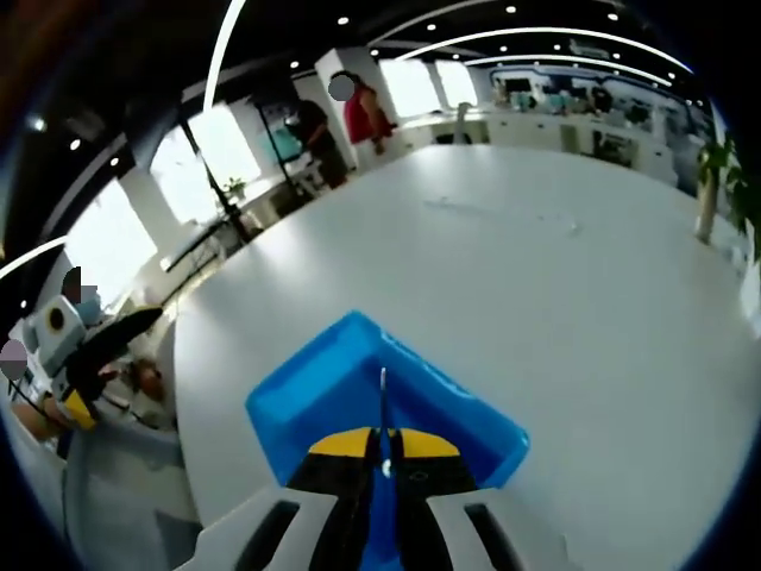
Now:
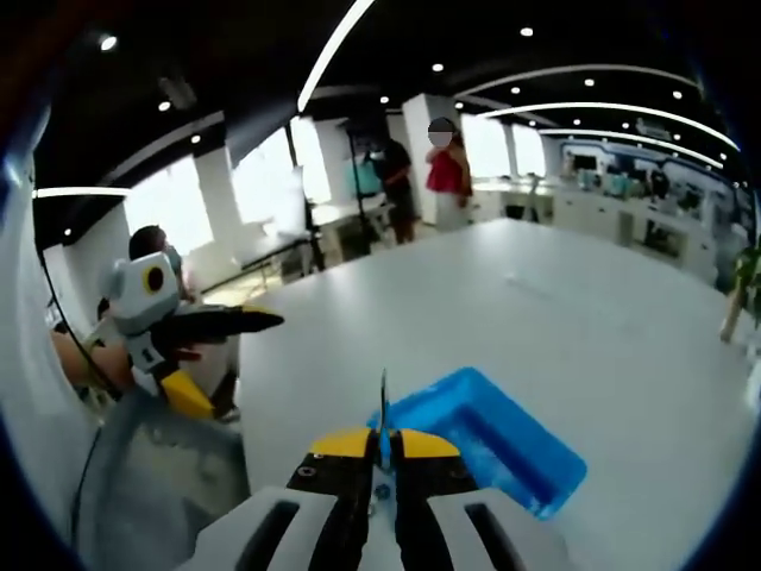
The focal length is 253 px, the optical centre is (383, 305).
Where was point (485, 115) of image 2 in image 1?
[405, 57]
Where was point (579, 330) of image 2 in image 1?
[516, 239]
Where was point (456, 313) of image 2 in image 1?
[366, 251]
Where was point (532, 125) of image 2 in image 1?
[456, 58]
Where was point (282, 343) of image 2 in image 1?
[206, 333]
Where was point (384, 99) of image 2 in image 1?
[294, 64]
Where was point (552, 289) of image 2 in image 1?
[479, 202]
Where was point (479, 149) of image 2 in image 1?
[404, 90]
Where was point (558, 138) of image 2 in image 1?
[486, 67]
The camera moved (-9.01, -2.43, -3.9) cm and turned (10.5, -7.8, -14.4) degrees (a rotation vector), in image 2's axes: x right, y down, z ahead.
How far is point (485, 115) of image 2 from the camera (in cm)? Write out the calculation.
Same point in image 1: (405, 57)
Lens distortion: too large to triangulate
Estimated depth ≈ 375.9 cm
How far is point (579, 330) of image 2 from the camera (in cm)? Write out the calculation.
Same point in image 1: (516, 239)
Lens distortion: too large to triangulate
Estimated depth ≈ 32.1 cm
